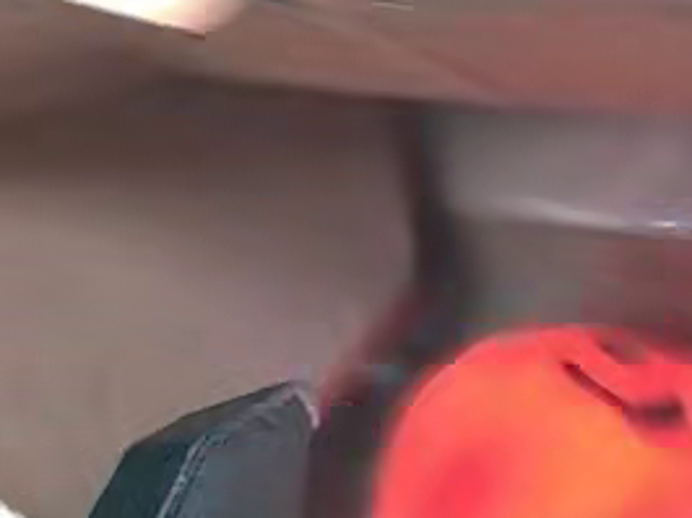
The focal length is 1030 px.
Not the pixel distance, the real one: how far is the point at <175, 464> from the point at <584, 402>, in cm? Roughly 9.5 centimetres in a straight line.
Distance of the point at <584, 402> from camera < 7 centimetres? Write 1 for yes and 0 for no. 0
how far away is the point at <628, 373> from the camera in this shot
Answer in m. That's 0.165 metres.
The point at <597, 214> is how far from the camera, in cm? It's roughly 19.2 centimetres from the lens.
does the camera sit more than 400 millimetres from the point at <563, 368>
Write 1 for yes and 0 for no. 0
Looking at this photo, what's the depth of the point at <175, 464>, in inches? Estimated at 3.2 inches.
